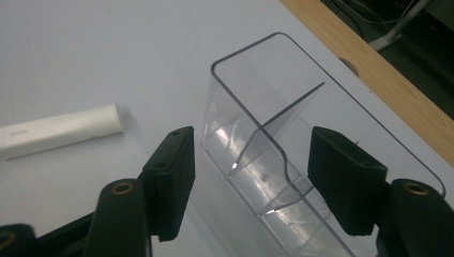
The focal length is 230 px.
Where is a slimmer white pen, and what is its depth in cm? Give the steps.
Pixel: (29, 137)
Endpoints: (55, 115), (61, 145)
Apparent size = √((61 − 55)² + (145 − 115)²) = 31 px
Actual size ≈ 2.3 cm
Depth = focal length × actual size / apparent size = 230 × 2.3 / 31 = 17.1 cm
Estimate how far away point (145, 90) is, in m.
0.23
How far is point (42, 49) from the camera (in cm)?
22.7
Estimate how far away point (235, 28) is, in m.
0.29
